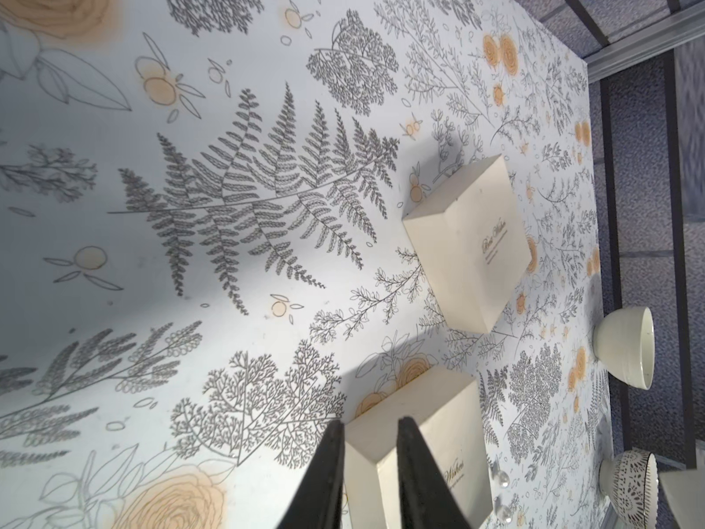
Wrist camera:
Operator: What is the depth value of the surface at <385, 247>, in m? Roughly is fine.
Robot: 0.20 meters.
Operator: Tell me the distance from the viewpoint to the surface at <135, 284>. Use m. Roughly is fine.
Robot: 0.12 meters.
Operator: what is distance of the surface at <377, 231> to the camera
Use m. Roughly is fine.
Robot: 0.19 meters.
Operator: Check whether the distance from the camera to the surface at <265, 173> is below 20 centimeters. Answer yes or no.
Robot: Yes.
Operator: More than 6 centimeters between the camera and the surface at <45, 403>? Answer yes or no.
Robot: Yes.
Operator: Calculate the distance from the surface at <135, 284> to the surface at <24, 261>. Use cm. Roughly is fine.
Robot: 3 centimeters.
